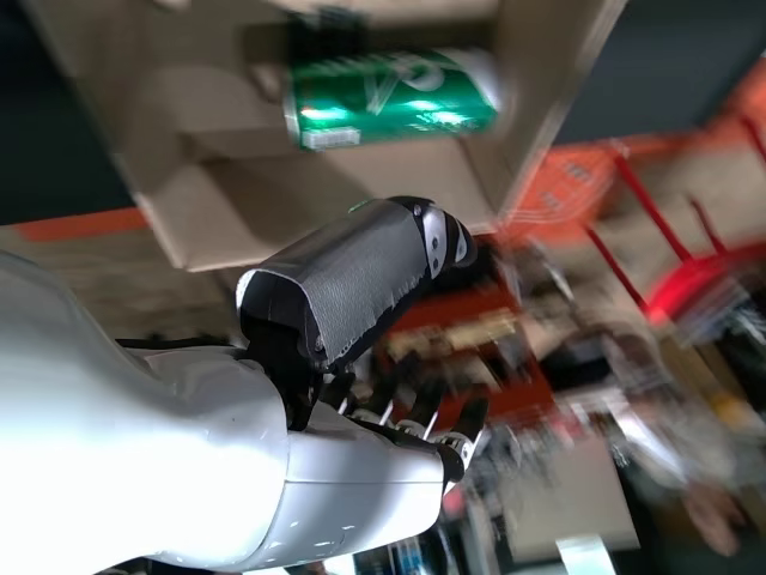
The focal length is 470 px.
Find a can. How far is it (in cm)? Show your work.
Location: (397, 95)
Opposite edges: (385, 55), (396, 138)
Size in pixels = sqrt((396 - 385)^2 + (138 - 55)^2) = 84 px
Real size: about 4.8 cm
Depth = focal length * real size / size in pixels = 470 * 4.8 / 84 = 26.9 cm
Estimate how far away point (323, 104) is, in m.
0.263
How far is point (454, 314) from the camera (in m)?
1.469
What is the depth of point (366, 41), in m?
0.282
